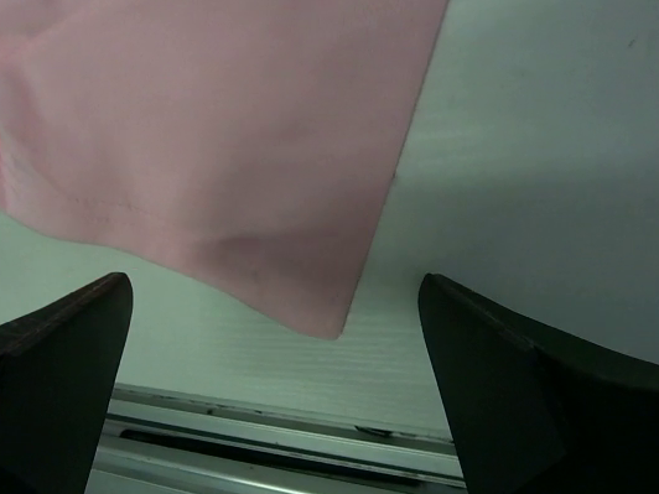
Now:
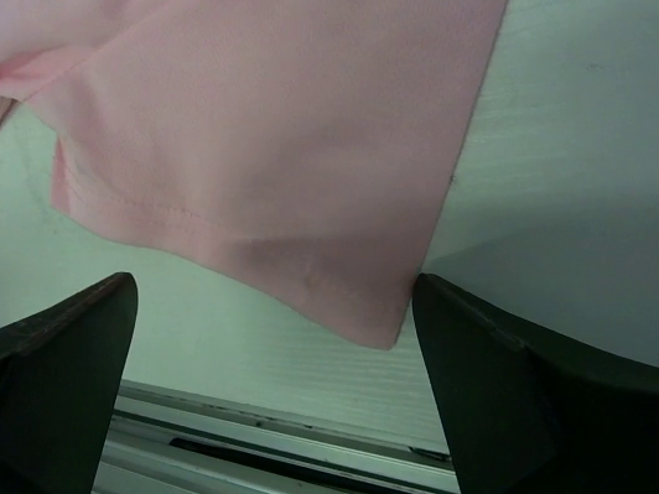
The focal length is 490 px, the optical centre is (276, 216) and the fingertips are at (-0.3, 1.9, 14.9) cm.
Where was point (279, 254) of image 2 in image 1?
[229, 250]
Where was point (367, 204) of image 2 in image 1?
[314, 201]
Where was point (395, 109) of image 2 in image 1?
[341, 110]
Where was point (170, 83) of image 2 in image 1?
[113, 77]
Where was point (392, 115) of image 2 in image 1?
[338, 116]
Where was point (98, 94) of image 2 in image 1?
[34, 86]
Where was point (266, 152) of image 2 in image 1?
[215, 150]
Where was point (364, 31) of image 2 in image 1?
[312, 32]
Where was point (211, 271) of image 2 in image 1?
[158, 266]
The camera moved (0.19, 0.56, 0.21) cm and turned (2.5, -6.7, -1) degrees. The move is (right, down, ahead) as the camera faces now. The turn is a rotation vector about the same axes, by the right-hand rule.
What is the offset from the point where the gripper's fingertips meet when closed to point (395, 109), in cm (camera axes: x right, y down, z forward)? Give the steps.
Match in image 1: (341, 110)
Lens distortion: small
Without the rotation = (341, 110) rotated by (-2.5, 6.7, 1) degrees = (401, 132)
Parallax in y = 132 - 109 = 23 px
Pixels from centre = 132 - 216 = -84 px
Depth = (focal length * move down - pixels from centre * move ahead) / parallax = (490 * 0.56 - (-84) * 0.21) / 23 = (274.4 - (-17.64)) / 23 = 292.04 / 23 = 12.7 cm
Right of the camera = (x - centre x) * depth / focal length = (395 - 276) * 12.7 / 490 = 3.1 cm
Down from the camera = (y - centre y) * depth / focal length = (109 - 216) * 12.7 / 490 = -2.8 cm
Offset = (right, down, depth) - fingertips = (3.1, -2.8, 12.7) - (-0.3, 1.9, 14.9) = (3.4, -4.7, -2.2) cm
Between the fingers? no
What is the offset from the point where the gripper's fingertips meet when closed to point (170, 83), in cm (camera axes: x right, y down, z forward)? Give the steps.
Match in image 1: (113, 77)
Lens distortion: small
Without the rotation = (113, 77) rotated by (-2.5, 6.7, 1) degrees = (178, 102)
Parallax in y = 102 - 83 = 19 px
Pixels from centre = 102 - 216 = -114 px
Depth = (focal length * move down - pixels from centre * move ahead) / parallax = (490 * 0.56 - (-114) * 0.21) / 19 = (274.4 - (-23.94)) / 19 = 298.34 / 19 = 15.7 cm
Right of the camera = (x - centre x) * depth / focal length = (170 - 276) * 15.7 / 490 = -3.4 cm
Down from the camera = (y - centre y) * depth / focal length = (83 - 216) * 15.7 / 490 = -4.3 cm
Offset = (right, down, depth) - fingertips = (-3.4, -4.3, 15.7) - (-0.3, 1.9, 14.9) = (-3.1, -6.2, 0.8) cm
Between the fingers? no
